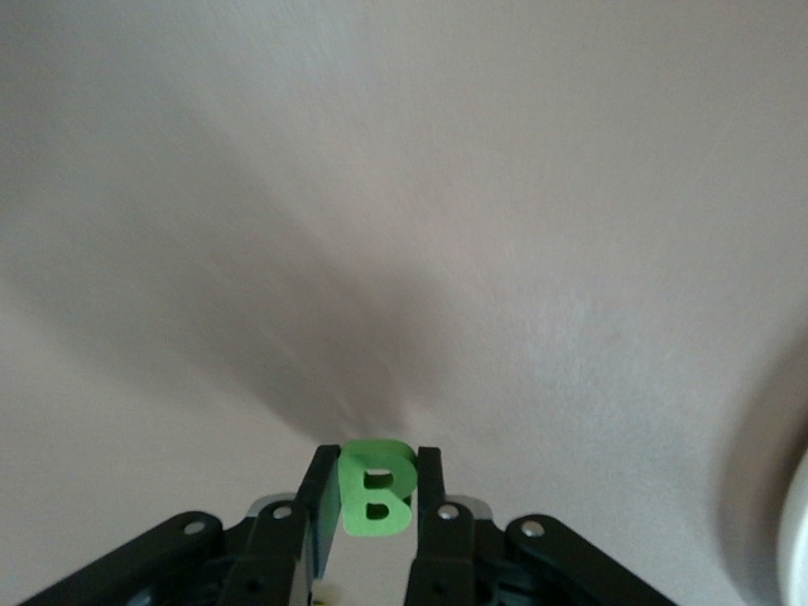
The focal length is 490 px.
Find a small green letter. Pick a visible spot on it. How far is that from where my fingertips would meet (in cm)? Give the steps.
Where the fingertips would meet: pixel (377, 493), depth ≈ 16.4 cm
Small green letter: pixel (376, 467), depth ≈ 15.1 cm
Ahead = object depth - fingertip depth = 15.1 - 16.4 = -1.3 cm
Right of the fingertips ≈ 0.1 cm
Down from the fingertips ≈ -1.3 cm
Total distance = sqrt(ahead^2 + right^2 + down^2) = sqrt((-1.3)^2 + 0.1^2 + (-1.3)^2) = 1.8 cm
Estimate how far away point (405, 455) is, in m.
0.15
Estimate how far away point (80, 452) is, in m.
0.18
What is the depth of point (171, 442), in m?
0.18
